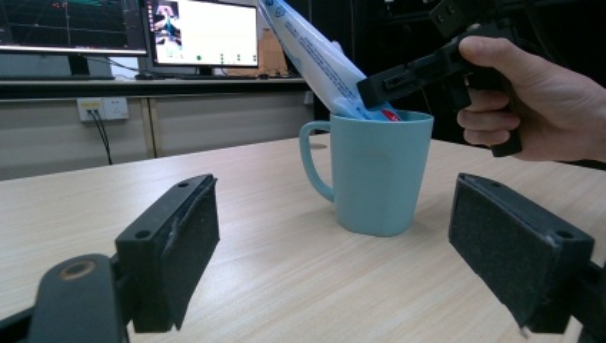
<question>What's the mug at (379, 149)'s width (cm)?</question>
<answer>Probably around 11.0cm.</answer>
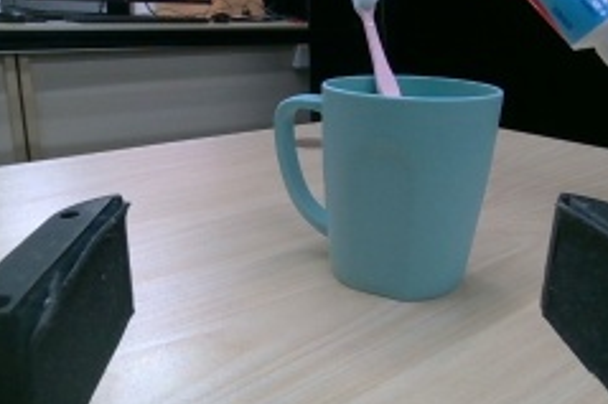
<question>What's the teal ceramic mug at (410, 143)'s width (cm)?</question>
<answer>Probably around 10.8cm.</answer>
